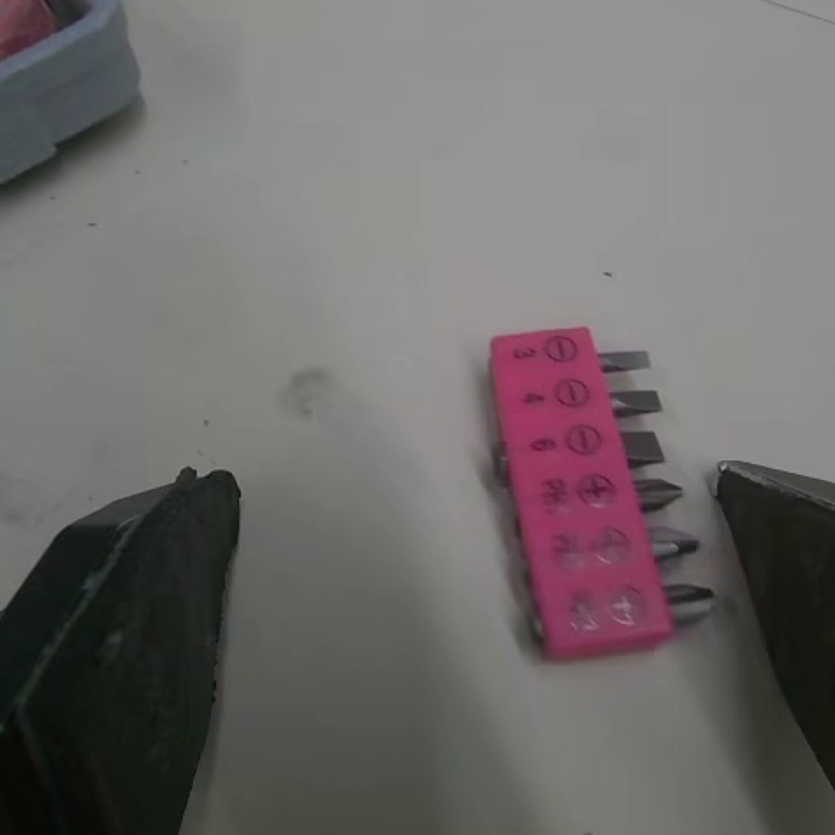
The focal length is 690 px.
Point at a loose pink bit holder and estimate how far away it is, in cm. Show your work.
Location: (582, 494)
Opposite edges: (535, 332), (612, 652)
Size in the image = sqrt((612 - 535)^2 + (652 - 332)^2) = 329 px
True size ≈ 4.7 cm
Distance from the camera = focal length * true size / size in the image = 690 * 4.7 / 329 = 9.9 cm
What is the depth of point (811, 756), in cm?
8.3
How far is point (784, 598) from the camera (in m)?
0.080
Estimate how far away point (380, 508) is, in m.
0.100
